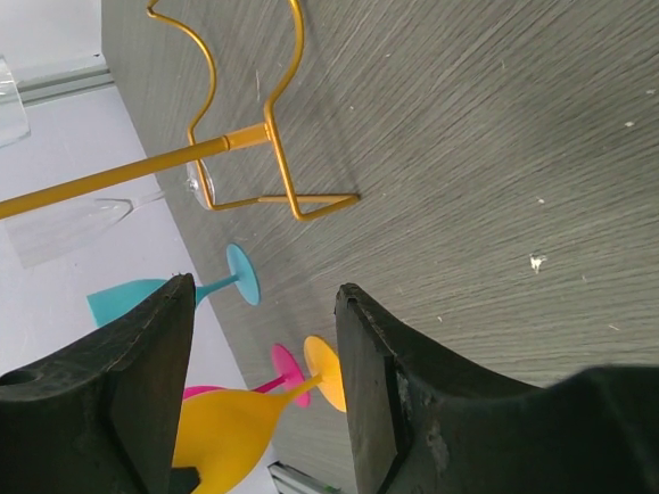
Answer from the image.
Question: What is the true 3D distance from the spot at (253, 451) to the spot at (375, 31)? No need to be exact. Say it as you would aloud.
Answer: twelve inches

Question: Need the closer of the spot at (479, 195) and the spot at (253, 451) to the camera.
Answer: the spot at (479, 195)

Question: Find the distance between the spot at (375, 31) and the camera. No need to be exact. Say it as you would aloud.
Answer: ten inches

